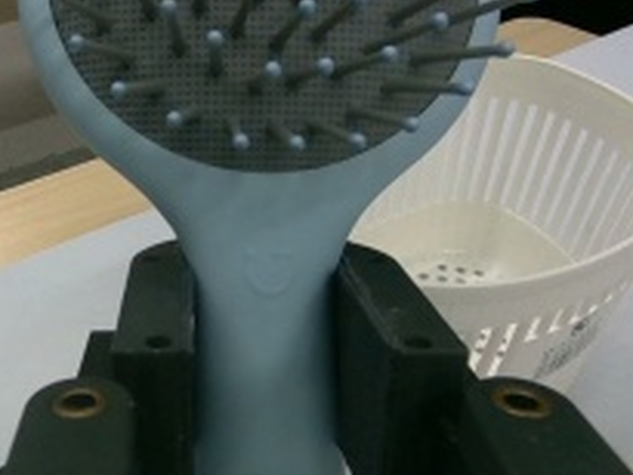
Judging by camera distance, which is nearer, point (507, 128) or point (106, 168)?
point (507, 128)

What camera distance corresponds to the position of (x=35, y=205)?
0.403 m

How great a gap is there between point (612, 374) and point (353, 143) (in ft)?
0.856

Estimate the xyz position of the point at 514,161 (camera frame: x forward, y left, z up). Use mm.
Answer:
(313, -84, 33)

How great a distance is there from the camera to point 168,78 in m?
0.088

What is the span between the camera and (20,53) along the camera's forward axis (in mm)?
2107

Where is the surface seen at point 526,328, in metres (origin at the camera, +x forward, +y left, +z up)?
(0.201, -0.058, -0.026)

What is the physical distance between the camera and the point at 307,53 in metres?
0.090

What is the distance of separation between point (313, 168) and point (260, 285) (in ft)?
0.058

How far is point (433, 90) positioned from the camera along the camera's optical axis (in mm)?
92

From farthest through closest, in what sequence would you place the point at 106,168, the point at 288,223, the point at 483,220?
1. the point at 106,168
2. the point at 483,220
3. the point at 288,223

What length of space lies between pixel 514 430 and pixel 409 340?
0.63 inches

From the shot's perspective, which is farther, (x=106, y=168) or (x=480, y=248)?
(x=106, y=168)

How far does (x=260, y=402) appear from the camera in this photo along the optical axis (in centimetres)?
9.3

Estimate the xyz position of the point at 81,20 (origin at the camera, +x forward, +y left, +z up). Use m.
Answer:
(0.086, 0.031, 0.029)

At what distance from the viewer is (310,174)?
9.3 cm

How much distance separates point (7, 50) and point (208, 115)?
2367 mm

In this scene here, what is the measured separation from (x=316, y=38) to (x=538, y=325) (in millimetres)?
139

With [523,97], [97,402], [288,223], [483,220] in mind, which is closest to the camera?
[97,402]

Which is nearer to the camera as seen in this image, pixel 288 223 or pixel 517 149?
pixel 288 223

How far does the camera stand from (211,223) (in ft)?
0.301

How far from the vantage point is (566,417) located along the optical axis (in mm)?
72
